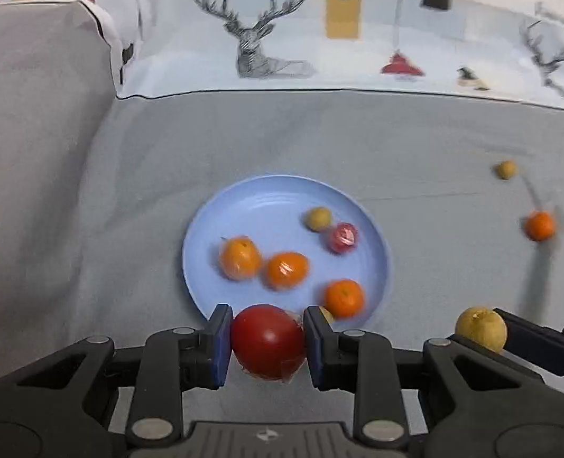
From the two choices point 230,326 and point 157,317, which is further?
point 157,317

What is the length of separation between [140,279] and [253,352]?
261 mm

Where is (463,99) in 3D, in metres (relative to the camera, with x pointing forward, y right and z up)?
(0.579, 0.302, 0.213)

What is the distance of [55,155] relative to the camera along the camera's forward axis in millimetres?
303

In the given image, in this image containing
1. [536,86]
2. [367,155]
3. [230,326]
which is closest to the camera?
[230,326]

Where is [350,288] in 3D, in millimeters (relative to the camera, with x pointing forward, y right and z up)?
(344, 61, -53)

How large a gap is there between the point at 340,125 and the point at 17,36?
0.417 m

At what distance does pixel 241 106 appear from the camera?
518 millimetres

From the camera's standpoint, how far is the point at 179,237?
38.6 centimetres

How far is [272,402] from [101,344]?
0.816 feet

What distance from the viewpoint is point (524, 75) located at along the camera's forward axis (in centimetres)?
63.3

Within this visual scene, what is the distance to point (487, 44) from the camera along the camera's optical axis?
2.010 feet

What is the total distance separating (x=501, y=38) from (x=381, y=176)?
0.448 m

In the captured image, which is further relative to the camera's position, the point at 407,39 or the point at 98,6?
the point at 407,39

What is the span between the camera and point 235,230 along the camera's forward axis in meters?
0.393

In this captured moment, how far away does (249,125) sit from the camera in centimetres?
49.5

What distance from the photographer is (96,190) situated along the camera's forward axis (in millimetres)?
404

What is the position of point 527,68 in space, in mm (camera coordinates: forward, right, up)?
(636, 502, 321)

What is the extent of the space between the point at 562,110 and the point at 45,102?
835mm

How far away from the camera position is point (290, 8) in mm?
560

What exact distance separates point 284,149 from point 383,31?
31.7cm

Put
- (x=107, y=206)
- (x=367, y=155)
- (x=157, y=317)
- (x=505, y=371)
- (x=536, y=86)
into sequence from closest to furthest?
(x=505, y=371) < (x=157, y=317) < (x=107, y=206) < (x=367, y=155) < (x=536, y=86)

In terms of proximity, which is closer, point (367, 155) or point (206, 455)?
point (206, 455)
